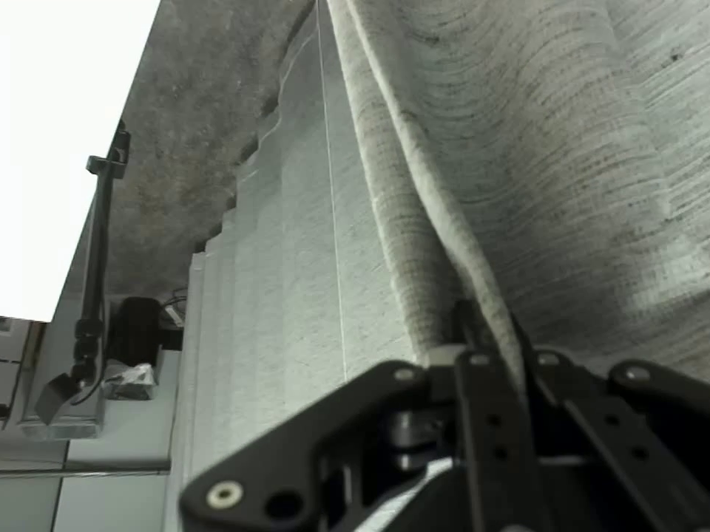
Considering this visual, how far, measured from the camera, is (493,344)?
0.452ft

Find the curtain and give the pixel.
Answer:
(555,162)

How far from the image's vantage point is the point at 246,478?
90 millimetres

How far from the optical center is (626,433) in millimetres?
92

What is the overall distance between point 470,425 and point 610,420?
2.5 centimetres

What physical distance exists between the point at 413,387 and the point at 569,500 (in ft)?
0.129

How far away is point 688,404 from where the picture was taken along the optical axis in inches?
4.16

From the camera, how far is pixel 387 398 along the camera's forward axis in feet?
0.365

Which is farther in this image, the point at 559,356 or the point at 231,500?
the point at 559,356

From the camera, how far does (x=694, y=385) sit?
0.112m

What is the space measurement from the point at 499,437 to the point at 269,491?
3.9 centimetres

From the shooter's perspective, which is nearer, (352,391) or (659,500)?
(659,500)

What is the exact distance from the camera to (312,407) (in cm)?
10.9

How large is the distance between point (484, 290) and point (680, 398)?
0.187 feet

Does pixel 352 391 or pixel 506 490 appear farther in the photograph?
pixel 352 391

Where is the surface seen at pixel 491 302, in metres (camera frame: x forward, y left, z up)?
(0.149, -0.038, -0.010)

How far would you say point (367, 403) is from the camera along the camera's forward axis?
0.110 meters

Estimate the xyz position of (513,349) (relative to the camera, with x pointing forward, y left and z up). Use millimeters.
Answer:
(134, -40, -21)
